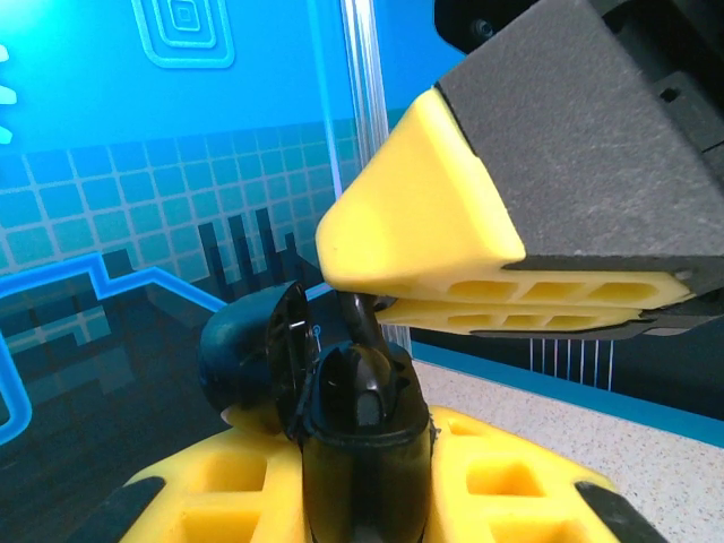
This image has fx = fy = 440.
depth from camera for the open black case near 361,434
6.0cm
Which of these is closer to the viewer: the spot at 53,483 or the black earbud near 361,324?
the black earbud near 361,324
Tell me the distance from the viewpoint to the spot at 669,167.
6.3cm
